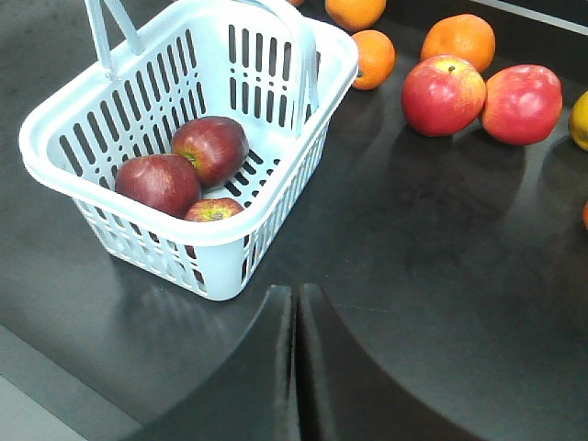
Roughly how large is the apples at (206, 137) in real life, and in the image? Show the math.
True size ≈ 6.9 cm
Opposite edges: (191, 120), (235, 171)
Apparent size = sqrt((235 - 191)^2 + (171 - 120)^2) = 67 px
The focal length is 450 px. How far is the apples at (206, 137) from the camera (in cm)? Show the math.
Depth = focal length * true size / apparent size = 450 * 6.9 / 67 = 46.3 cm
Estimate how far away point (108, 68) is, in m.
0.39
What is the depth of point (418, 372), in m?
0.40
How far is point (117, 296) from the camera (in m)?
0.42
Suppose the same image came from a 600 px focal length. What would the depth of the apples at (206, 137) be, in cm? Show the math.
Depth = focal length * true size / apparent size = 600 * 6.9 / 67 = 61.8 cm
